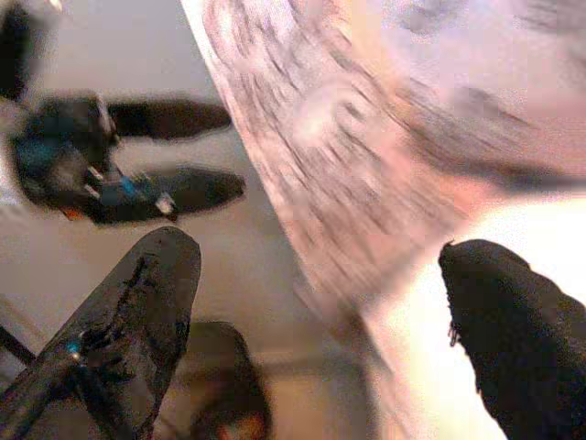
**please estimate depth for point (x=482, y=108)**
0.295 metres

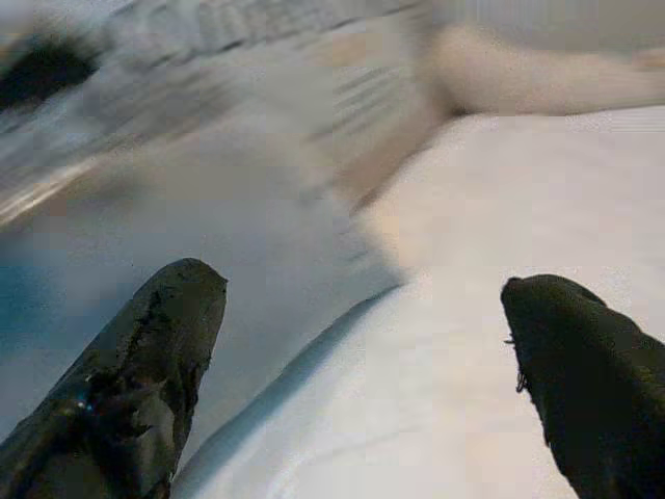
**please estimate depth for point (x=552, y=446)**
0.081 metres

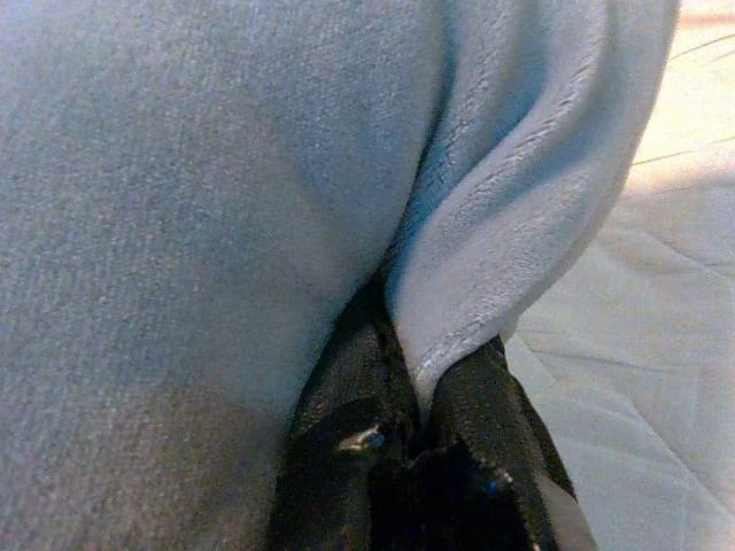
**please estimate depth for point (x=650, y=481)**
0.195 metres

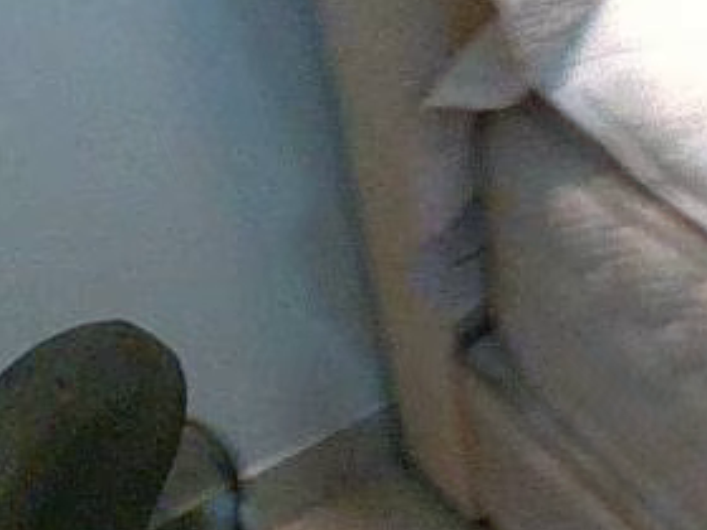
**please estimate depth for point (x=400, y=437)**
1.078 metres

